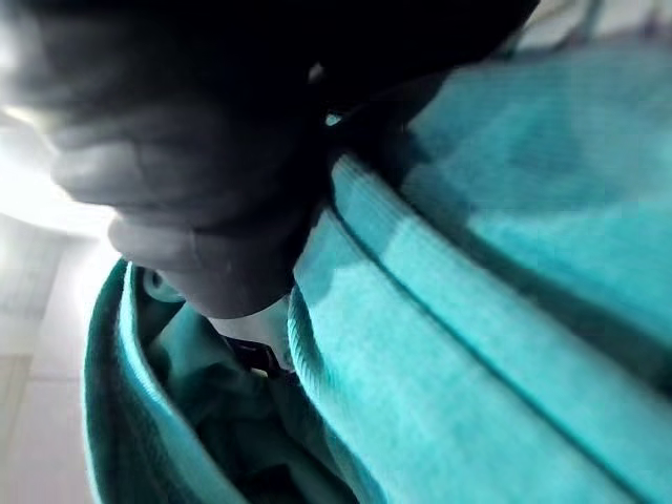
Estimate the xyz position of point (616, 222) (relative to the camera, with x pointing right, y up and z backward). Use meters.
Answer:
(0.050, 0.007, -0.055)

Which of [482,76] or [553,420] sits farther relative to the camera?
[482,76]

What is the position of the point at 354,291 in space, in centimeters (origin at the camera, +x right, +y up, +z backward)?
(0.5, -0.6, -6.2)

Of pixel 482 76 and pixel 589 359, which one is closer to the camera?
pixel 589 359

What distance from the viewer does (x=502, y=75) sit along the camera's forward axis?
63 mm

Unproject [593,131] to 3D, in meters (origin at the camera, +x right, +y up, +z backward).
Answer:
(0.047, 0.023, -0.056)

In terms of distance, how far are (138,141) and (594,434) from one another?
77 mm

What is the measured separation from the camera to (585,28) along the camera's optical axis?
0.203ft

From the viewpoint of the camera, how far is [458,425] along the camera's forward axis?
4.8cm

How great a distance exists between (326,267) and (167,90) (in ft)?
0.13

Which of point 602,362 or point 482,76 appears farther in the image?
point 482,76

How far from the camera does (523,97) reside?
6.0 cm

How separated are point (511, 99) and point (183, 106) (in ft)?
0.19

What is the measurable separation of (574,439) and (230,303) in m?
0.06

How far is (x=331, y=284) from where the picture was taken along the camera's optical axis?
65mm

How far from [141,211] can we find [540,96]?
0.08m

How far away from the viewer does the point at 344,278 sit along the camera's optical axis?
0.207 feet

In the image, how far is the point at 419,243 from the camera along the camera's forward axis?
5.7 centimetres

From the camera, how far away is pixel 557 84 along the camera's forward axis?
5.8cm

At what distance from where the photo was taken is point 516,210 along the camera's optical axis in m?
0.06
